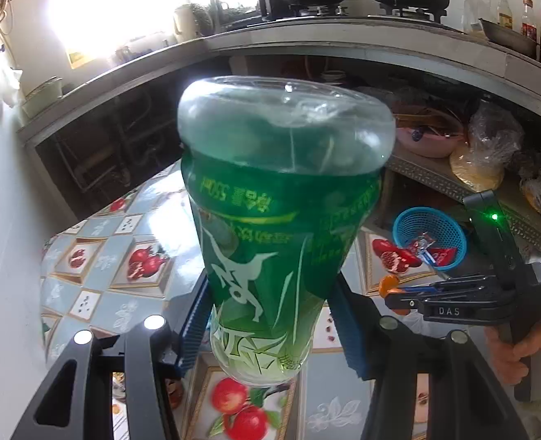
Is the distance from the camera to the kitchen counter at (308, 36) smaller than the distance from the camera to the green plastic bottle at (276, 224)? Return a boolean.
False
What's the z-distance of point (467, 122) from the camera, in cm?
Around 55.7 centimetres.
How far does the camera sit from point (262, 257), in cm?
Around 8.1 centimetres.
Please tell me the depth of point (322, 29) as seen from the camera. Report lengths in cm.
Around 51.6 centimetres.
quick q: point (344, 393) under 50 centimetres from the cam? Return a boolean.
True
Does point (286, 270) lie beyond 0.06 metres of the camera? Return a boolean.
True
